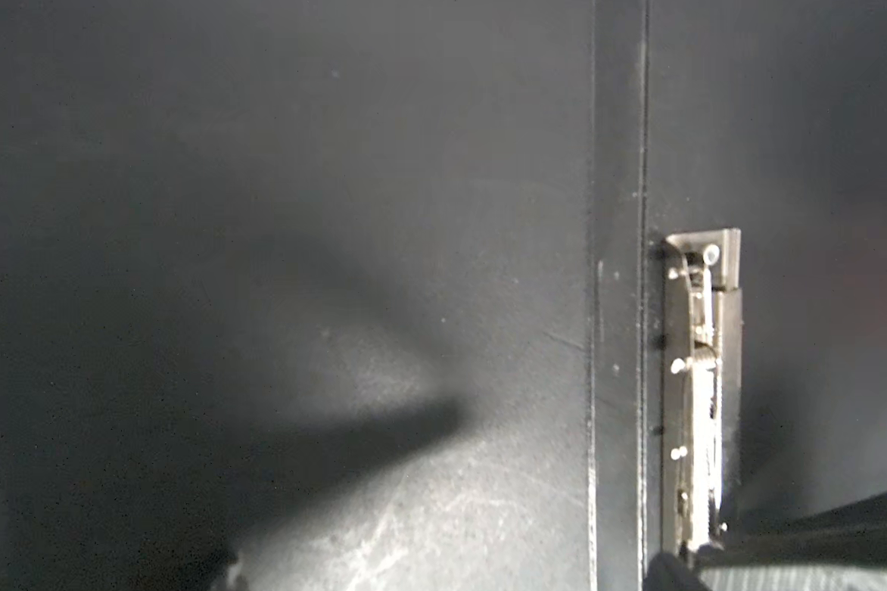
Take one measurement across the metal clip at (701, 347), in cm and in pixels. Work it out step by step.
True size ≈ 8.4 cm
Edge pixels: (698, 548), (704, 232)
Size in the image = sqrt((704 - 698)^2 + (548 - 232)^2) = 316 px
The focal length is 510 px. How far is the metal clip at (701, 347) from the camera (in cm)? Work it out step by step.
Depth = focal length * true size / size in the image = 510 * 8.4 / 316 = 13.6 cm
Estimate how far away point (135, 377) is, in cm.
8.2
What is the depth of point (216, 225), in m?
0.085
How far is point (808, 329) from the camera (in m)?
0.160
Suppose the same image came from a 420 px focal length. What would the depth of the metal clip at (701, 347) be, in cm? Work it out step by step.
Depth = focal length * true size / size in the image = 420 * 8.4 / 316 = 11.2 cm
